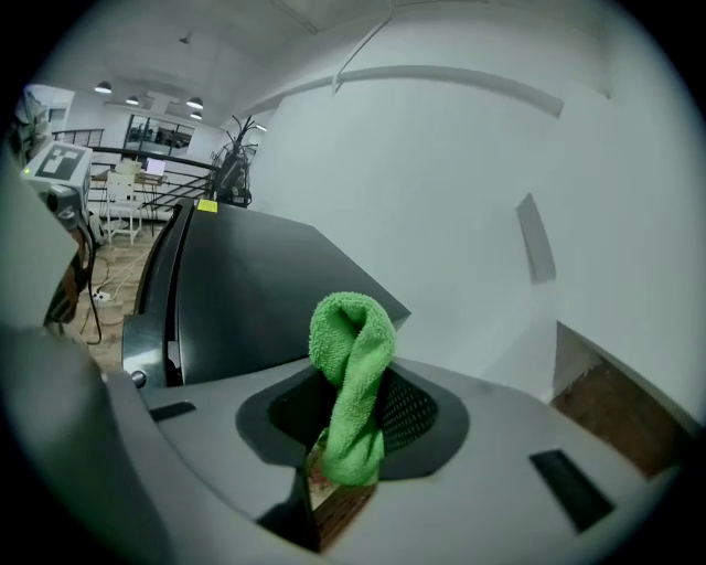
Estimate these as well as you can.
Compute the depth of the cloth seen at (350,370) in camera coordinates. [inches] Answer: Its depth is about 3.1 inches.
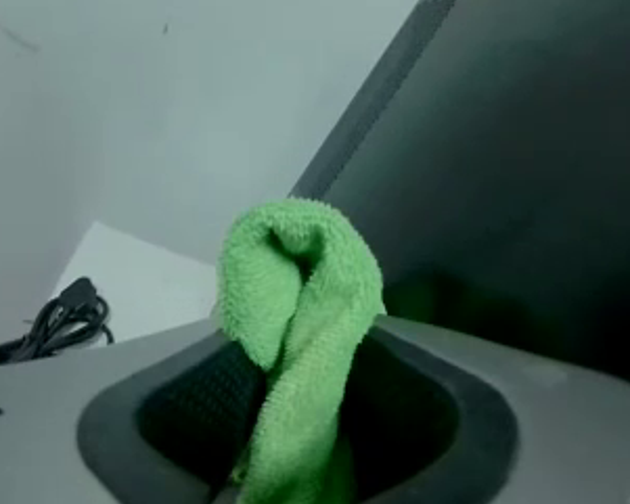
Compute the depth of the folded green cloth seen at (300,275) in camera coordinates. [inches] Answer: Its depth is about 3.9 inches.
